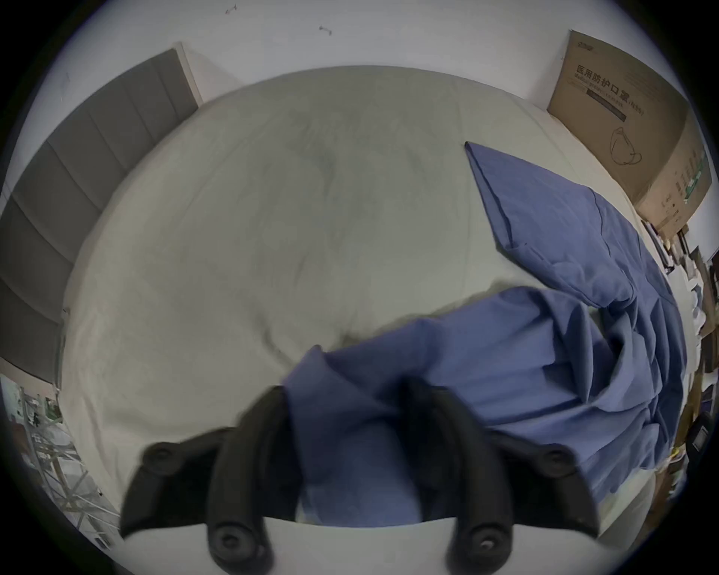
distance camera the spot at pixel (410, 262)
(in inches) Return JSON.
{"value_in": 4.9}
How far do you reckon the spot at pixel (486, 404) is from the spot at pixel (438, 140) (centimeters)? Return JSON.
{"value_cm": 25.2}
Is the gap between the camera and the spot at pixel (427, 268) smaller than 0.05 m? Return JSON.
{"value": false}
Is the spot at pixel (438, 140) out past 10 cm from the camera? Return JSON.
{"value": true}
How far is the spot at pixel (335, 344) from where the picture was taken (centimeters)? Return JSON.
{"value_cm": 10.8}
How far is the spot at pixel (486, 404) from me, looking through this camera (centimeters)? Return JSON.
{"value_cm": 11.2}
